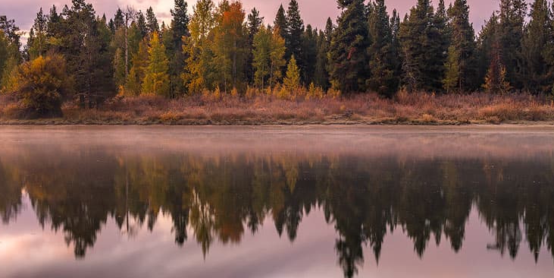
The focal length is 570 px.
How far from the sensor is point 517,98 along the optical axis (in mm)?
56544

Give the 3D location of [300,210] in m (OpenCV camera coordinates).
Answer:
(0.51, 1.55, 12.79)

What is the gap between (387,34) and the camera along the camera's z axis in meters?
77.1

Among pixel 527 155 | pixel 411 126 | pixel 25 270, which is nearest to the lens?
pixel 25 270

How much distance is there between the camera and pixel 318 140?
31043mm

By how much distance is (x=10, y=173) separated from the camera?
17954mm

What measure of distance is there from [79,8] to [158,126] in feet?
51.6

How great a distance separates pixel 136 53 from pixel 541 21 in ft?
181

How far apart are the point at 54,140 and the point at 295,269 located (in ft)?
81.7

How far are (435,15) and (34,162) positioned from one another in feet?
218

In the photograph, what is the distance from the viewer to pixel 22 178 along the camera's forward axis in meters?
16.9

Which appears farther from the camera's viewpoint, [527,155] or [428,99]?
[428,99]

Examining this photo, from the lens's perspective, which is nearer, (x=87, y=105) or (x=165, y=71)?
(x=87, y=105)

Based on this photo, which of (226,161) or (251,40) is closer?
(226,161)

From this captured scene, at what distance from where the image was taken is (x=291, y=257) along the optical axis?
930cm

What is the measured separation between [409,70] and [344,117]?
2691 centimetres

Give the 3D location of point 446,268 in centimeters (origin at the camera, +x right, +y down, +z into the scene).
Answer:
(255, 193, 885)

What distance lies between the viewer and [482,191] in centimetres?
1499

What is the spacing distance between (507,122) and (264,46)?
38.9 m

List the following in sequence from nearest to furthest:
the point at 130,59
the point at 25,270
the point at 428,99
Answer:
the point at 25,270, the point at 428,99, the point at 130,59

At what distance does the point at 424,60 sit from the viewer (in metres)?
68.5

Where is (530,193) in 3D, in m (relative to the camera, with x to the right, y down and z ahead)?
(6.40, 1.34, 14.74)

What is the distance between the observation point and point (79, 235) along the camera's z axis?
10552 millimetres
